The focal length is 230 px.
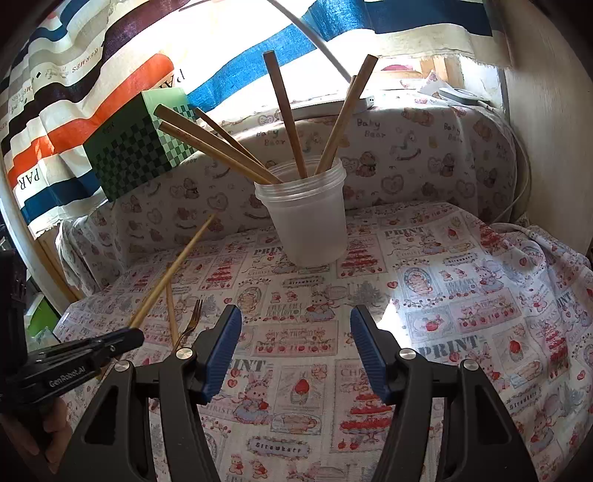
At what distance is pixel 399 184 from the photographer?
30.0cm

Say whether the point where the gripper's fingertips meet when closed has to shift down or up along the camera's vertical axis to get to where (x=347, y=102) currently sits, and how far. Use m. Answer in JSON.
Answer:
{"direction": "up", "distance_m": 0.140}

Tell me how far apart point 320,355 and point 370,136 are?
0.26 metres

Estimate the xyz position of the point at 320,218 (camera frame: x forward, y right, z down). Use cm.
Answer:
(22.1, 2.3, -3.1)

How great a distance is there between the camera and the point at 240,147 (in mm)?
230

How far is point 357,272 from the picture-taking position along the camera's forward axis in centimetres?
23.2

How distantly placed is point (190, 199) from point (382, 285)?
0.31 meters

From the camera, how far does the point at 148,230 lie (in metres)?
0.37

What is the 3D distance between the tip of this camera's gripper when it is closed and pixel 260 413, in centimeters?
8.7

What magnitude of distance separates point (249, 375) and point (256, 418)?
0.04 meters

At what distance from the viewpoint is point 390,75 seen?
31.4 centimetres

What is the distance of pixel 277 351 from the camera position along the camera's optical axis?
0.18 meters

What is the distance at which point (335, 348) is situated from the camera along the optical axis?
0.550 ft

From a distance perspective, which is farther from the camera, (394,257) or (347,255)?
(347,255)

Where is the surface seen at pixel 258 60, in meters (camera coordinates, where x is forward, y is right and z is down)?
(0.287, -0.066, -0.326)

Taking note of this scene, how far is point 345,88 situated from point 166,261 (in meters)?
0.44

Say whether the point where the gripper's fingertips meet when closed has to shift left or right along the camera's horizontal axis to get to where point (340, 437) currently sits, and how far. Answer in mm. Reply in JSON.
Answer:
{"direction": "right", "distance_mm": 27}

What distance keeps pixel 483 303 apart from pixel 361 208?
22.4 centimetres

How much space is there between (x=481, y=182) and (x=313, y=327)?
0.34 meters

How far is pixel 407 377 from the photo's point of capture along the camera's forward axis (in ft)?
0.21

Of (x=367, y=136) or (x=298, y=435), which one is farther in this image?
(x=367, y=136)

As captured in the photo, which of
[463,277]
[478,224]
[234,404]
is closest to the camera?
[234,404]

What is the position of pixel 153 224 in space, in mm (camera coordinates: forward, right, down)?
(359, -266, -49)

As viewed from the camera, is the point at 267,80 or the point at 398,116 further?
the point at 267,80

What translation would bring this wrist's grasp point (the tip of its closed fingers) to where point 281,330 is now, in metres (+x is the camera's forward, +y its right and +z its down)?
(0.067, -0.015, 0.036)

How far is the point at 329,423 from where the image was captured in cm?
11.9

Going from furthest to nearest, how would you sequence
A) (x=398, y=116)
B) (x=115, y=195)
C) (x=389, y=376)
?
(x=115, y=195) > (x=398, y=116) > (x=389, y=376)
